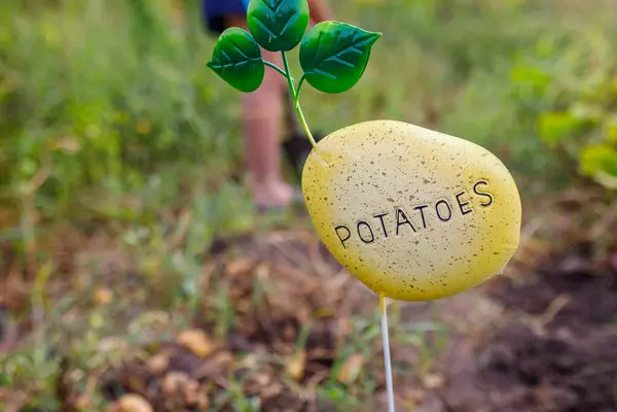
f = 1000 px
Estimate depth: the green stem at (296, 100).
Along the camera's viewing axis, the green stem at (296, 100) is 45.1 cm out.
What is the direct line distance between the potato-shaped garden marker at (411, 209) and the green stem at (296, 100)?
From the potato-shaped garden marker at (411, 209) to the green stem at (296, 100) it is 7.3 cm.
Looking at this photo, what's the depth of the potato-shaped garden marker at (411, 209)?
The estimated depth of the potato-shaped garden marker at (411, 209) from the camera is 45.9 cm.
